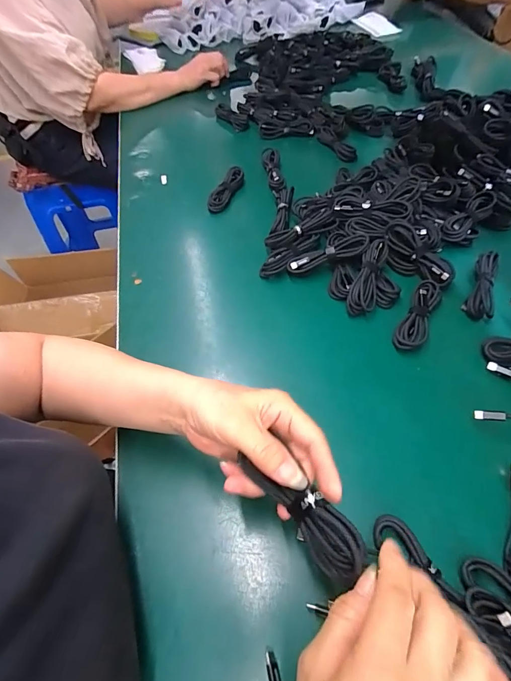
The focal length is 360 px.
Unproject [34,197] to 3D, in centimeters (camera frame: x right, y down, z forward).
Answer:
(-67.9, -44.1, 109.6)

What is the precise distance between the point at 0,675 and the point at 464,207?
26.98 inches

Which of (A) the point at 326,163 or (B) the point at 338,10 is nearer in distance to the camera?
(A) the point at 326,163

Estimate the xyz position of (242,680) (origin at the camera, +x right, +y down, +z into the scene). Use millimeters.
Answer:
(-10, 263, 285)

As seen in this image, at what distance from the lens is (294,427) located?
265 mm

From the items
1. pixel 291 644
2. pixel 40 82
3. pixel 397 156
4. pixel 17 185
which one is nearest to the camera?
pixel 291 644

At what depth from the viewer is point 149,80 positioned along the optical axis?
0.859 m

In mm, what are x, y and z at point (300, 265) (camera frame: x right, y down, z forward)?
(63, -107, 509)

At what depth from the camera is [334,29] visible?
109.5 cm

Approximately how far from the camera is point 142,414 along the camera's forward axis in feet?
1.021

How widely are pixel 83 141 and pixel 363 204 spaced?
77.6 centimetres

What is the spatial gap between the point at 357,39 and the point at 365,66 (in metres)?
0.176

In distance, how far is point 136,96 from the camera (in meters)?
0.830

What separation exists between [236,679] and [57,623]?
6.33 inches

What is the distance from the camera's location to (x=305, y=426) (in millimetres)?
265

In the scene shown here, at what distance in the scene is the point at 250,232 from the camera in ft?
2.785

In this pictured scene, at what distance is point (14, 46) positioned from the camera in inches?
28.69

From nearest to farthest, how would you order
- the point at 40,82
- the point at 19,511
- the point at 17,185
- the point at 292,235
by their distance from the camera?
the point at 19,511
the point at 292,235
the point at 40,82
the point at 17,185

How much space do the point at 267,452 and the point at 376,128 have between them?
76.2 cm

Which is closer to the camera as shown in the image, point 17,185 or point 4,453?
point 4,453

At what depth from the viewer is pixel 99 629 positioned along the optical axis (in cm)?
23.0

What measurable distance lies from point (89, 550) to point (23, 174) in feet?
3.925
